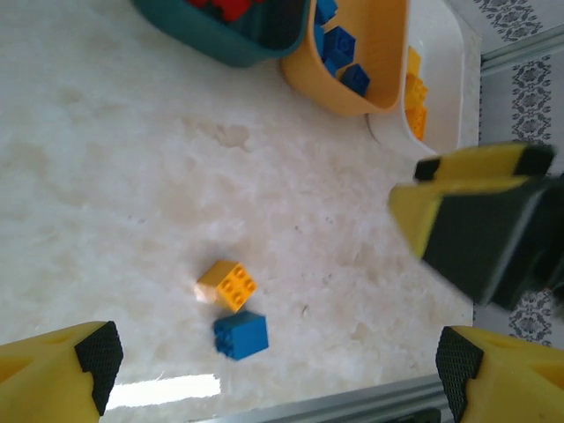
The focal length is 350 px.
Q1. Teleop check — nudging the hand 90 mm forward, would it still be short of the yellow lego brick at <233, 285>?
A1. yep

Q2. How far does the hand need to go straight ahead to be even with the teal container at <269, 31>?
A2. 348 mm

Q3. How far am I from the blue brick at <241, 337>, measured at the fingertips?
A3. 238 mm

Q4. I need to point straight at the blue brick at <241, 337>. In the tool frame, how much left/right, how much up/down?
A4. left 33 mm, down 167 mm

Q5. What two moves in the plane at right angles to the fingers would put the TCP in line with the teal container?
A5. left 11 mm, up 86 mm

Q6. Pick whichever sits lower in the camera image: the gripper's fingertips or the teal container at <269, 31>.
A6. the gripper's fingertips

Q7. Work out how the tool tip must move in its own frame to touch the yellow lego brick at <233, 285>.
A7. left 39 mm, down 118 mm, forward 177 mm

